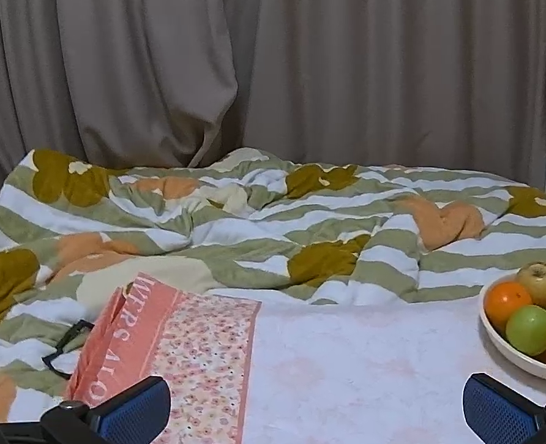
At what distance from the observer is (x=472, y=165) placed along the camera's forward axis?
1632mm

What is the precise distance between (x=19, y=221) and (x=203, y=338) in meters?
0.861

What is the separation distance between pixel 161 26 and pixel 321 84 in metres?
0.578

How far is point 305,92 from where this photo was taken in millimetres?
1568

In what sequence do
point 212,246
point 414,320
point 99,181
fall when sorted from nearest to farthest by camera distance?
point 414,320
point 212,246
point 99,181

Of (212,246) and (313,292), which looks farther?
(212,246)

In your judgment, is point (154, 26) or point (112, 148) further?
point (112, 148)

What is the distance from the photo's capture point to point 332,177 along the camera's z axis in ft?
4.673

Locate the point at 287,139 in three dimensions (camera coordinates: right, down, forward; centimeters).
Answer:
(5.1, -29.7, 162.6)

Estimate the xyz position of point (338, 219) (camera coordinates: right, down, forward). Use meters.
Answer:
(0.162, -0.007, 1.138)

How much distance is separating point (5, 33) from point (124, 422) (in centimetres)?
172.0

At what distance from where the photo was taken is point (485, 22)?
4.507 ft

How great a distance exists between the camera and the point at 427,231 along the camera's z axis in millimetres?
1034

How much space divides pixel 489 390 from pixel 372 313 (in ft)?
1.405

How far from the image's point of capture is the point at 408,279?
877 mm

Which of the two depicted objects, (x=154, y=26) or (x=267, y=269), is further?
(x=154, y=26)

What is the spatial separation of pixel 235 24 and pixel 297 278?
93.0 centimetres

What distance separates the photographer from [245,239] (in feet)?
3.497

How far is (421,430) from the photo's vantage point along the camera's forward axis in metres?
0.369

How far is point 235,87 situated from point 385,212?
2.099 ft

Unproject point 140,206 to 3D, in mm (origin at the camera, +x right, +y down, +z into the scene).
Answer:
(-346, -45, 1164)

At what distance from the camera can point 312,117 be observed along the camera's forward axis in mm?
1608

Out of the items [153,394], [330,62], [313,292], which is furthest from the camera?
[330,62]
